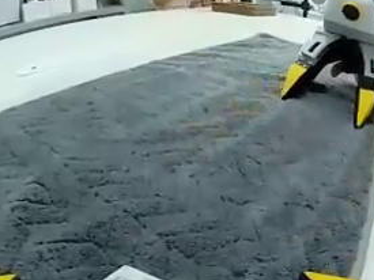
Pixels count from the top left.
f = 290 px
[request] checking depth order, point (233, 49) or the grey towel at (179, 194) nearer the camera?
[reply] grey towel at (179, 194)
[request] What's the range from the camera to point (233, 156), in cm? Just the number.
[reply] 20.3
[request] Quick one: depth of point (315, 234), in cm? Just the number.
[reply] 14.0
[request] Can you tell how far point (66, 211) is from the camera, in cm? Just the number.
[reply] 14.7
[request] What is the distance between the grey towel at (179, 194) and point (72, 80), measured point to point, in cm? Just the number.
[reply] 26.4
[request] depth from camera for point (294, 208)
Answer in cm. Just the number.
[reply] 15.8
